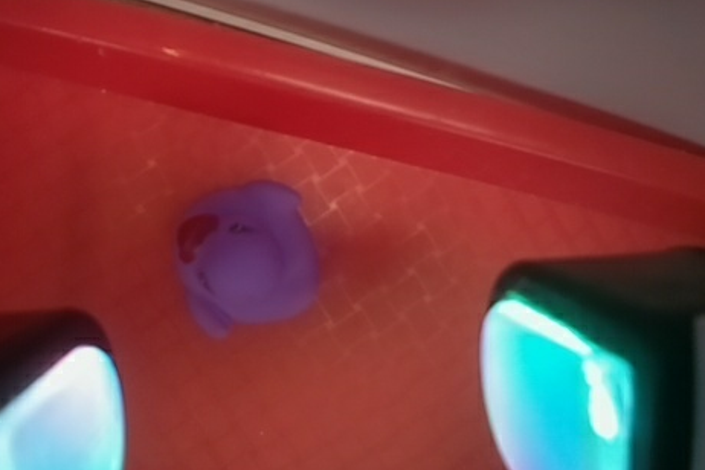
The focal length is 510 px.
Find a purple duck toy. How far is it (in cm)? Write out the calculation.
Location: (246, 255)
Endpoints: (229, 188), (264, 322)
Span in pixels = √((264 - 229)² + (322 - 188)²) = 138 px
Actual span ≈ 4.1 cm
Depth = focal length × actual span / span in pixels = 510 × 4.1 / 138 = 15.2 cm
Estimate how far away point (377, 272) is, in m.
0.15
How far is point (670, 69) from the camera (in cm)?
16.4
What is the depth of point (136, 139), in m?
0.15
